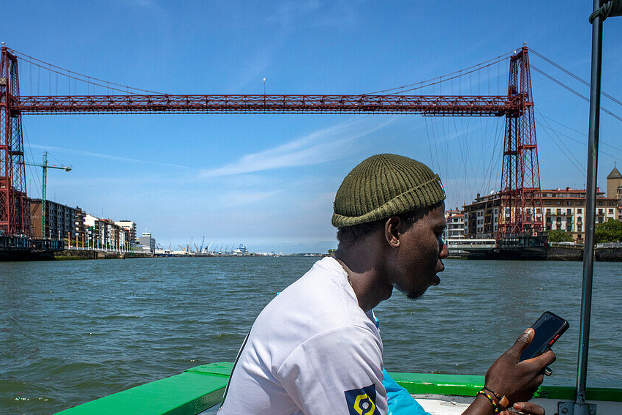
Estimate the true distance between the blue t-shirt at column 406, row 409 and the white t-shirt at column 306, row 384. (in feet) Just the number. 2.0
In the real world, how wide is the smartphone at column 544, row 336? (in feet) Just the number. 0.2
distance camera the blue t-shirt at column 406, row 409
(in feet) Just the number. 5.9
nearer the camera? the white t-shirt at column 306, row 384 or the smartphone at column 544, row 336 white t-shirt
